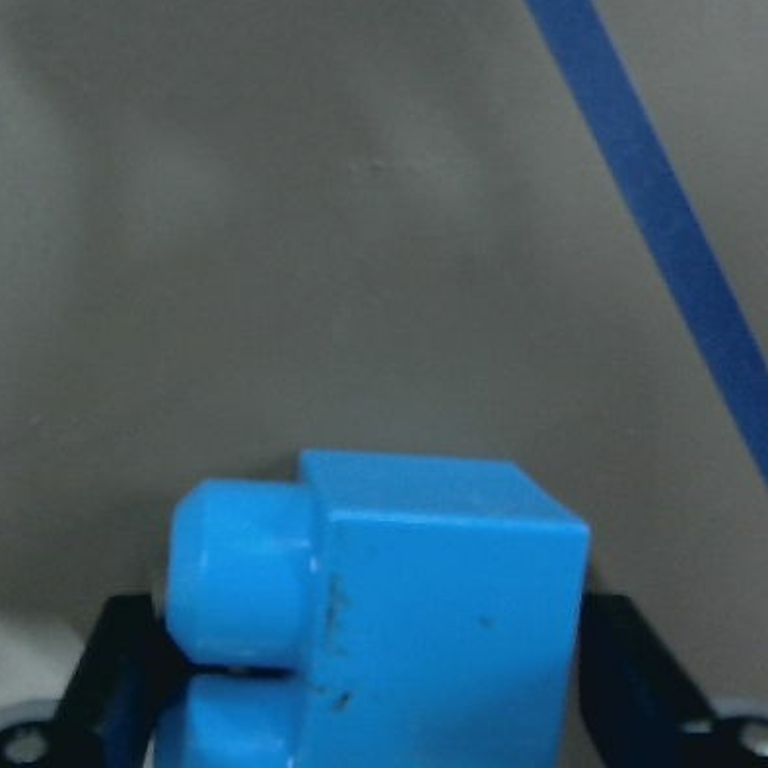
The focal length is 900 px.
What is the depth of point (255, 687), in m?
0.13
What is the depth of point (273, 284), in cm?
14.7
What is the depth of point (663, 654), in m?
0.13
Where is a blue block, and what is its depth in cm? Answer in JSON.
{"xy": [407, 588], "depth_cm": 12.2}
